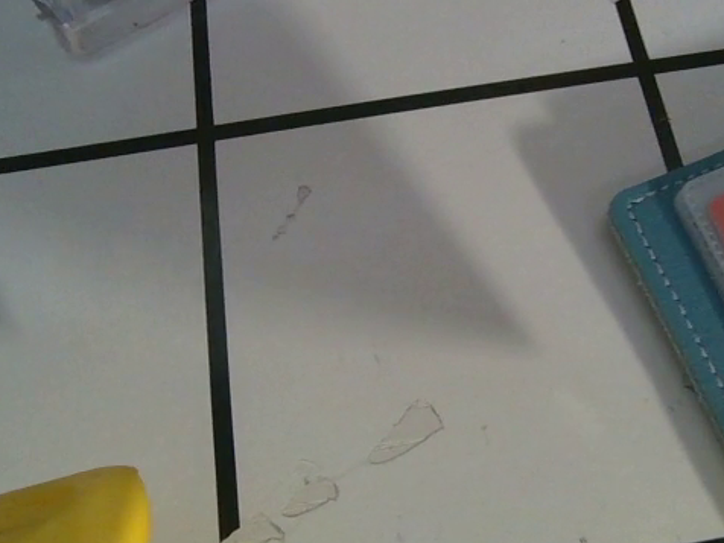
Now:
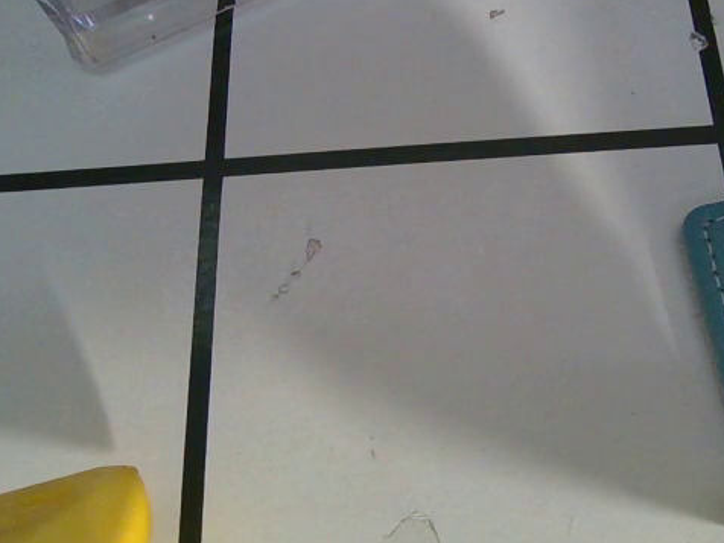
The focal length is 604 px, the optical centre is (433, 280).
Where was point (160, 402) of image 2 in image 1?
[182, 338]
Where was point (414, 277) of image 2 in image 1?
[394, 209]
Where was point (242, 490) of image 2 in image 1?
[265, 402]
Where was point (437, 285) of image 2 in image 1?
[415, 213]
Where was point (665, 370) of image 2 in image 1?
[613, 262]
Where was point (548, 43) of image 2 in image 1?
[487, 5]
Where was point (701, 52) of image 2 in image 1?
[617, 3]
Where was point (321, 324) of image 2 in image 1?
[318, 257]
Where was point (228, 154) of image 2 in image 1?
[217, 121]
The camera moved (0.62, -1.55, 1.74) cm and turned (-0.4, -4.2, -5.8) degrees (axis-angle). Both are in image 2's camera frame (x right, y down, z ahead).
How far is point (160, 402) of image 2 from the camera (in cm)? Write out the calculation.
In image 1: (182, 338)
Lens distortion: small
Corrected for the turn = (182, 338) rotated by (0.4, 4.2, 5.8) degrees = (228, 309)
Disparity in y = 309 - 402 = -93 px
Pixels from centre = 309 - 280 = 29 px
Depth = (focal length * move down - pixels from centre * move ahead) / disparity = (604 * (-1.55) - 29 * 1.74) / (-93) = (-936.2 - 50.46) / (-93) = -986.66 / (-93) = 10.6 cm
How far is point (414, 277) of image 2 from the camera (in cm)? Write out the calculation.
In image 1: (394, 209)
Lens distortion: small
Corrected for the turn = (394, 209) rotated by (0.4, 4.2, 5.8) degrees = (446, 204)
Disparity in y = 204 - 277 = -73 px
Pixels from centre = 204 - 280 = -76 px
Depth = (focal length * move down - pixels from centre * move ahead) / disparity = (604 * (-1.55) - (-76) * 1.74) / (-73) = (-936.2 - (-132.24)) / (-73) = -803.96 / (-73) = 11.0 cm
